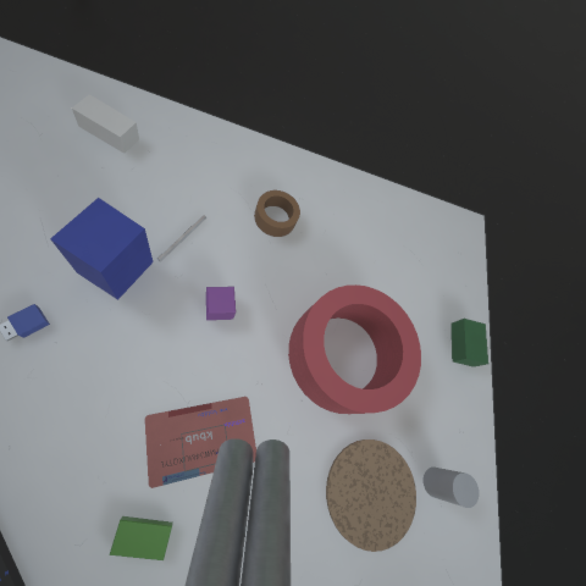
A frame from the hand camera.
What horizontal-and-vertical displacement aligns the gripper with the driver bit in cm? left: 9.2 / up: 4.6
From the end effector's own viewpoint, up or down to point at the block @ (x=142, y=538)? down
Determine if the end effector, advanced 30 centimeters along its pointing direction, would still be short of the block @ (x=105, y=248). No.
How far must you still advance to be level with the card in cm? 12.0
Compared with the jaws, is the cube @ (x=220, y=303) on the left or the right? left
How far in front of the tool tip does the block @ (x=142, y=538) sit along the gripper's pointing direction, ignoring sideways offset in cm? 6.5
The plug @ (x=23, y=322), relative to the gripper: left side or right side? left
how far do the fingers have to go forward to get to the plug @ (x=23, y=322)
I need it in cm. 14.2
